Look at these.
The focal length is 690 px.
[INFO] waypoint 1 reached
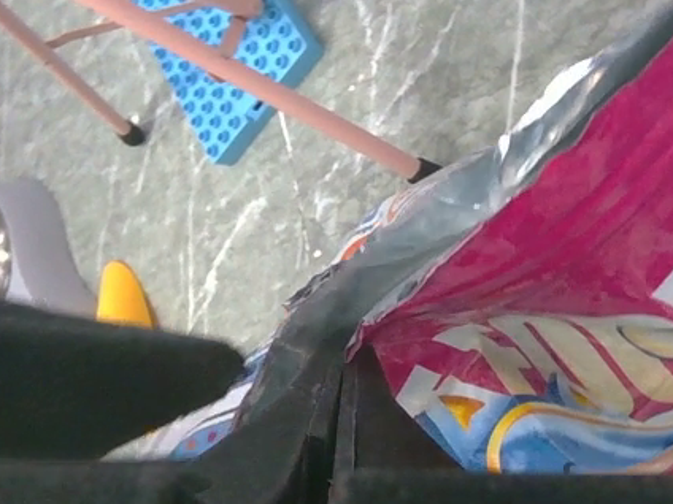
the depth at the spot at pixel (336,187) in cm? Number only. 50.0
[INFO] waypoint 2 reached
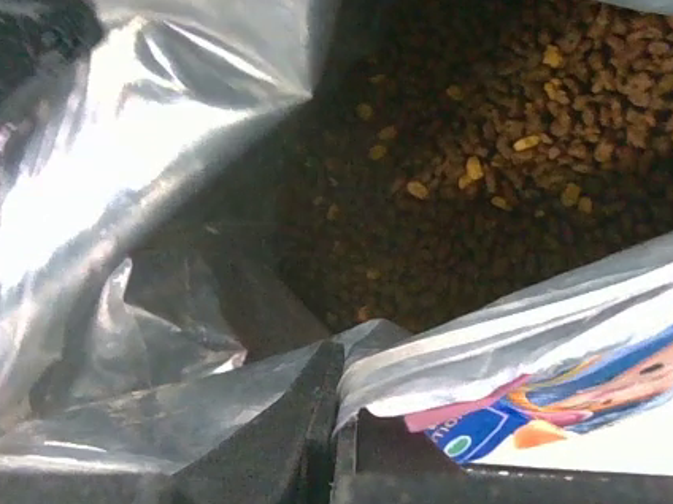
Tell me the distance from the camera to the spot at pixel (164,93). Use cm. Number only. 18.9
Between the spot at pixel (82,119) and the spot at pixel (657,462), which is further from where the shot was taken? spot at pixel (657,462)
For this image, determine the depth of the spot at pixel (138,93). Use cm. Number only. 18.8
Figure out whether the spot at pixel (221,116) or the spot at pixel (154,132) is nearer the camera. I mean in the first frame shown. spot at pixel (221,116)
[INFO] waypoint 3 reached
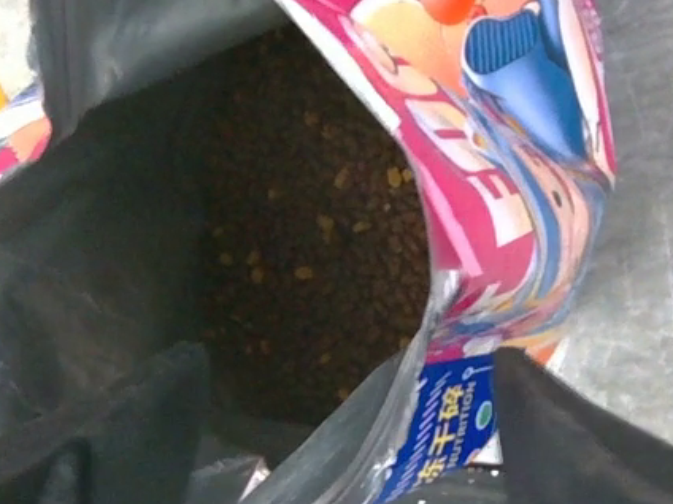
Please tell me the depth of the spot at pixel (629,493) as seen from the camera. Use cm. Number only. 6.7
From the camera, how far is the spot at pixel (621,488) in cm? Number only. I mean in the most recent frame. 7.0
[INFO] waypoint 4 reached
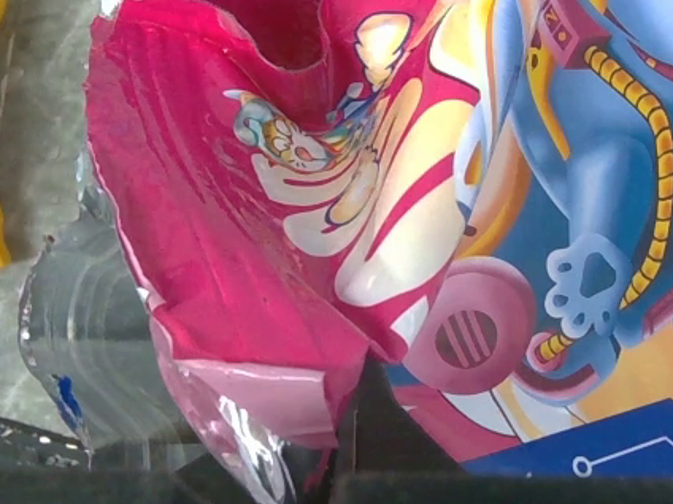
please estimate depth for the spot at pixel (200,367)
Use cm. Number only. 10.3
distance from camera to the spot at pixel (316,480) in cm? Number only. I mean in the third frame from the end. 7.8
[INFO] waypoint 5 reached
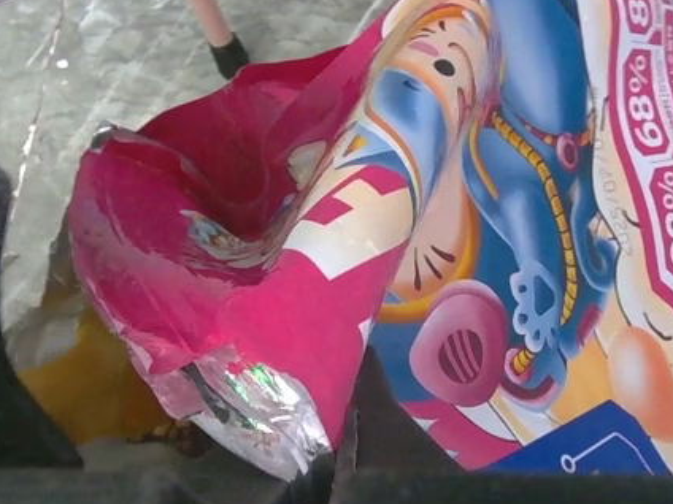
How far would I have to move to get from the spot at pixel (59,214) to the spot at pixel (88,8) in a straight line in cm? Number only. 12.9
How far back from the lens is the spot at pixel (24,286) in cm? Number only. 43.3
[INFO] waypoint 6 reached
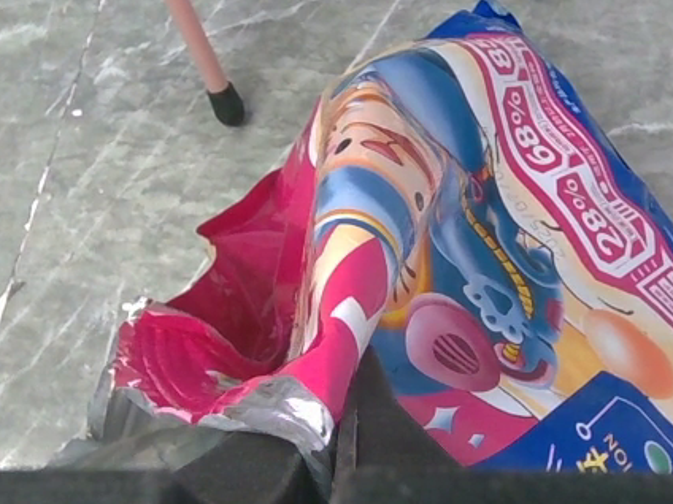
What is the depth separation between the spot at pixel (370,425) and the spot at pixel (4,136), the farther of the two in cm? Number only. 39.7
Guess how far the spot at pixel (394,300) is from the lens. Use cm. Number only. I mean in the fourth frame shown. 12.9
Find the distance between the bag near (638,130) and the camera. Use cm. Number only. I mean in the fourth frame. 14.6
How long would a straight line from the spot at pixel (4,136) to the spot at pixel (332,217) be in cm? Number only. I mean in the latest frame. 42.5
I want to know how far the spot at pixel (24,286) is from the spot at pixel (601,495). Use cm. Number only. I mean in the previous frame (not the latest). 45.0
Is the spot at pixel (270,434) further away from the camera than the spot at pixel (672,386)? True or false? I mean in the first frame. false
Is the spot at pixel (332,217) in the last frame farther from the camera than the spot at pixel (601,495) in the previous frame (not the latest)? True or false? true
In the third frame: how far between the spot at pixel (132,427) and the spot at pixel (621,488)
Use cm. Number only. 7.0
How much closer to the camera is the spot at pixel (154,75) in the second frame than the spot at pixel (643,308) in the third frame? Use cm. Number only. 19.3
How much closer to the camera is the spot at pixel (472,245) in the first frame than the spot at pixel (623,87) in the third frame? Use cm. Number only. 26.3
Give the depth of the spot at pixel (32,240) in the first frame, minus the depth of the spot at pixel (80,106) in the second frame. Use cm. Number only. 52.6
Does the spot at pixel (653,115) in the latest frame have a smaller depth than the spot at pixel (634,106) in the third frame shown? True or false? false
